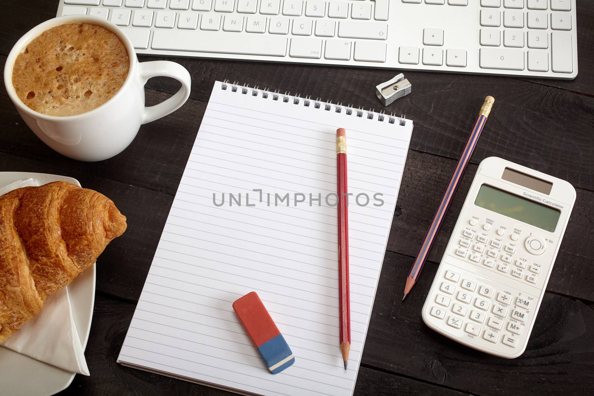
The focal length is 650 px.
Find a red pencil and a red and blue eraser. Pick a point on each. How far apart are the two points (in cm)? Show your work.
Red pencil: at (343, 241), depth ≈ 47.9 cm
Red and blue eraser: at (264, 332), depth ≈ 45.8 cm
Gap in the image plane ≈ 8.6 cm
Depth gap = 47.9 - 45.8 = 2.1 cm
Distance = sqrt(gap in the image plane^2 + depth gap^2) = sqrt(8.6^2 + 2.1^2) = 8.9 cm
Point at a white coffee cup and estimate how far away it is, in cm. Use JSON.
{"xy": [105, 117], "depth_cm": 45.6}
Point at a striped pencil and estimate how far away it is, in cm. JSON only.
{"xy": [448, 194], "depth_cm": 49.8}
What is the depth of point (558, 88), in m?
0.55
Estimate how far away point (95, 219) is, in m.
0.44
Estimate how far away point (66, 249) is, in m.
0.44
